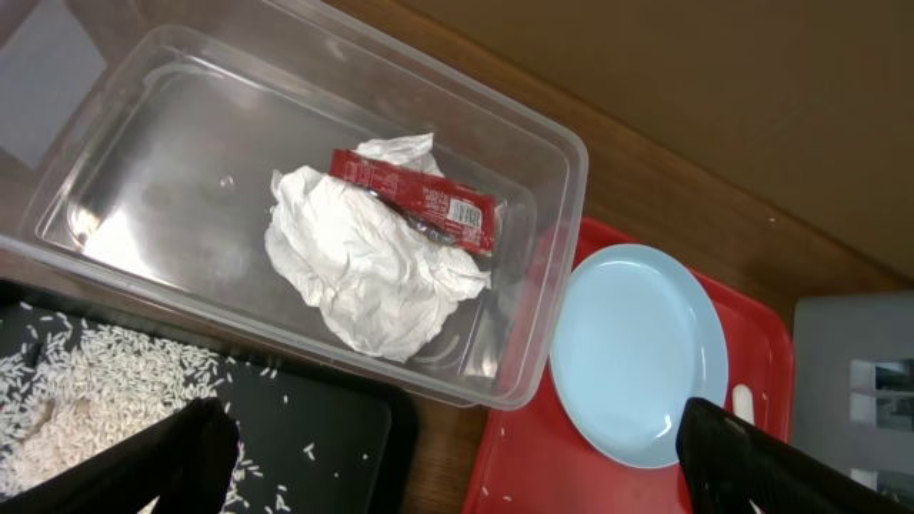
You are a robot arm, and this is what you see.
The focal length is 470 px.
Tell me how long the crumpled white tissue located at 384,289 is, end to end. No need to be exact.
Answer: 0.14 m
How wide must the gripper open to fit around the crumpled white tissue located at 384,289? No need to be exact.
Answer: 0.09 m
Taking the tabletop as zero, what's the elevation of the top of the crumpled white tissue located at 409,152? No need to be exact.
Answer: 0.04 m
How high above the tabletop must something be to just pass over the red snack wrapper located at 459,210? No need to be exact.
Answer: 0.04 m
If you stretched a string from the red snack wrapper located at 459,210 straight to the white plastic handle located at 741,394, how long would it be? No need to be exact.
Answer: 0.32 m
